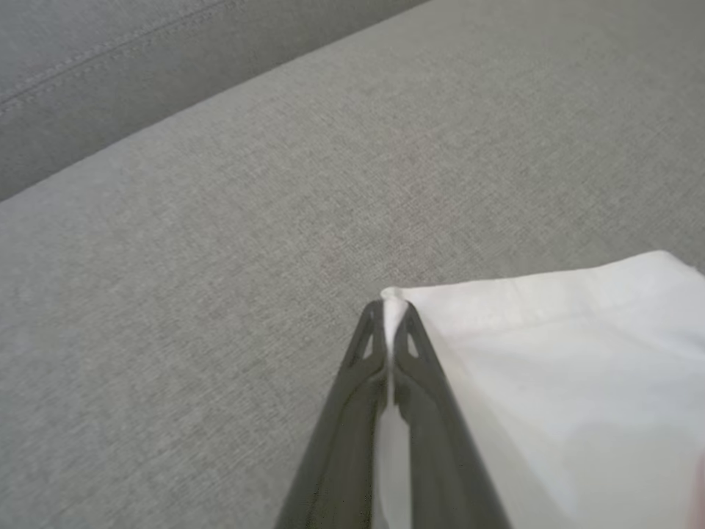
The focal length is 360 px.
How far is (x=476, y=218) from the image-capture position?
0.137m

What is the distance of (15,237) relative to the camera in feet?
0.509

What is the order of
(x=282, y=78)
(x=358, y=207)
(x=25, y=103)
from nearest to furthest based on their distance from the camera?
(x=358, y=207) → (x=282, y=78) → (x=25, y=103)

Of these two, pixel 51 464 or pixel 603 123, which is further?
pixel 603 123

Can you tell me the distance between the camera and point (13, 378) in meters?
0.122

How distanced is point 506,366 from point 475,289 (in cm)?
2.8

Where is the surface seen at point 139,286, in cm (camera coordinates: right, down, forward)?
(-7.5, 0.8, 13.3)

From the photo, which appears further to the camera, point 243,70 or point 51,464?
point 243,70

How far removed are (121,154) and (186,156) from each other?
37 millimetres

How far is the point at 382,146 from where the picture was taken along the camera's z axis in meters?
0.156

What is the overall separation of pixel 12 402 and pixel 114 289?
0.046m

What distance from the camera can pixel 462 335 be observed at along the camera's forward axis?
115 mm

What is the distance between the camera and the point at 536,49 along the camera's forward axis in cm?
18.5

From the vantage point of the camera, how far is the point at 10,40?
0.764 feet

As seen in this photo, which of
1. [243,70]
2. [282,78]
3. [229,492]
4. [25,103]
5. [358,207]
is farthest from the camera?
[243,70]

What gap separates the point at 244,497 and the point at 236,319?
0.177 ft

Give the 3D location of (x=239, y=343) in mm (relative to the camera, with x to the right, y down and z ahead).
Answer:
(-37, 26, 122)

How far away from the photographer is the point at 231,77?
289mm

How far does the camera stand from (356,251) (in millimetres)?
134

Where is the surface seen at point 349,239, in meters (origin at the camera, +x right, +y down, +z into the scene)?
(-0.001, -0.009, 0.136)

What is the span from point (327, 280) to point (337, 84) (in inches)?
4.28

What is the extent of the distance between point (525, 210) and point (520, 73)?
0.280 feet

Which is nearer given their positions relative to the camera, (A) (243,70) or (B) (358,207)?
(B) (358,207)
